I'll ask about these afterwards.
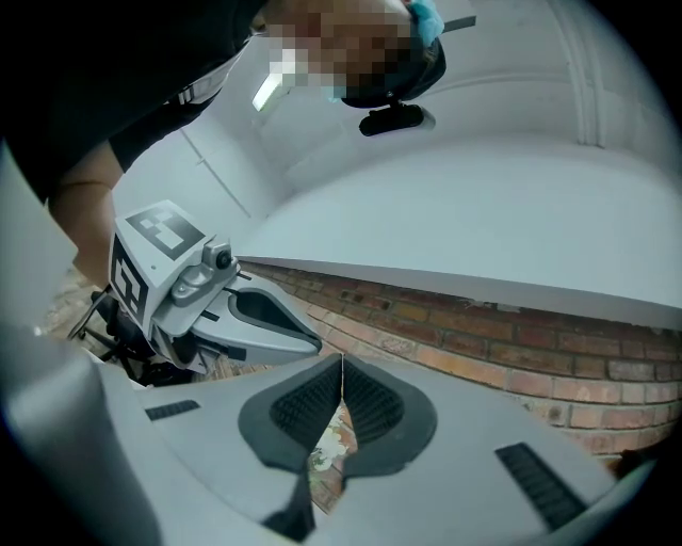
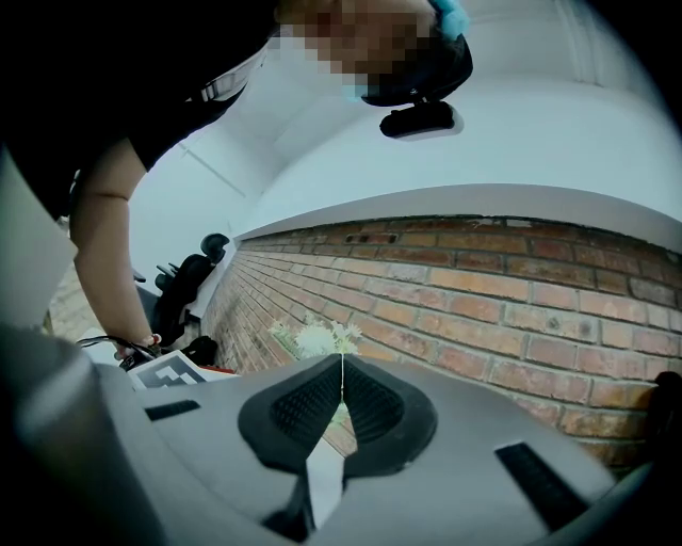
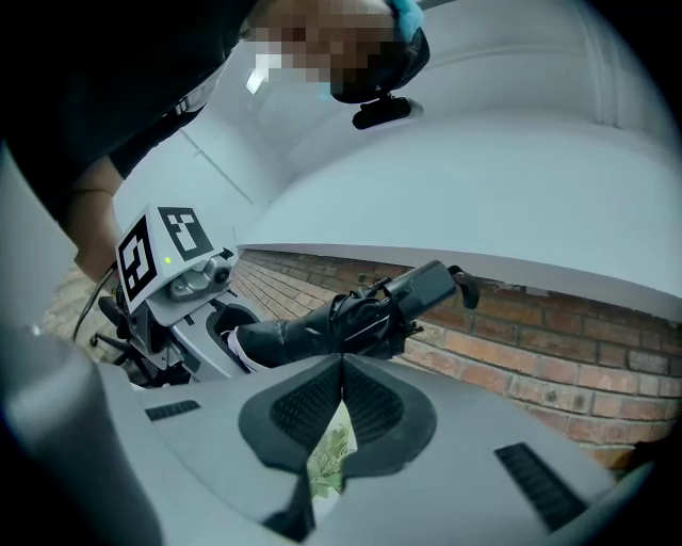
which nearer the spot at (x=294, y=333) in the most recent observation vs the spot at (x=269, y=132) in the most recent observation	the spot at (x=294, y=333) in the most recent observation
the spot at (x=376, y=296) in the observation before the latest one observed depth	44.9 cm
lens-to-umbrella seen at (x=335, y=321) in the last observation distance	11.6 cm
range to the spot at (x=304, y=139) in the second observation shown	196.5 cm
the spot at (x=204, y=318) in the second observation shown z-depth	172.7 cm
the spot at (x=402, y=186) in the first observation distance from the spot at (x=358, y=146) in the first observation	136.0 cm
